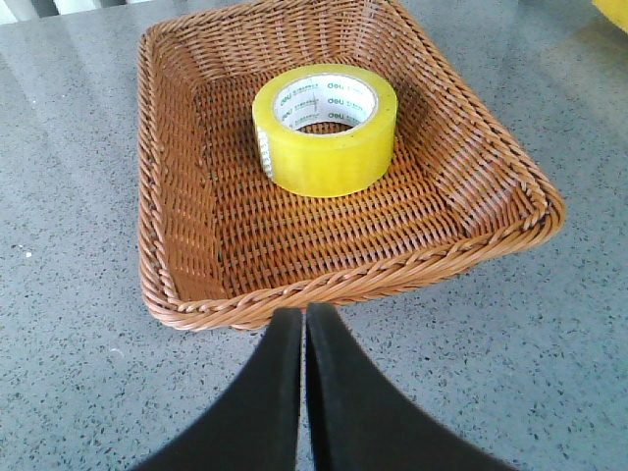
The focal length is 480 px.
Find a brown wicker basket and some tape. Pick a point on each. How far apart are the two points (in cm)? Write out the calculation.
Brown wicker basket: pixel (236, 247), depth ≈ 33.8 cm
Tape: pixel (321, 166), depth ≈ 34.0 cm
Difference across the image ≈ 8.3 cm
Depth difference = 34.0 - 33.8 = 0.2 cm
Straight-line distance = sqrt(difference across the image^2 + depth difference^2) = sqrt(8.3^2 + 0.2^2) = 8.3 cm
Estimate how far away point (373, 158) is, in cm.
34.9
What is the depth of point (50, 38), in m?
0.575
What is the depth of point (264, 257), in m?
0.331
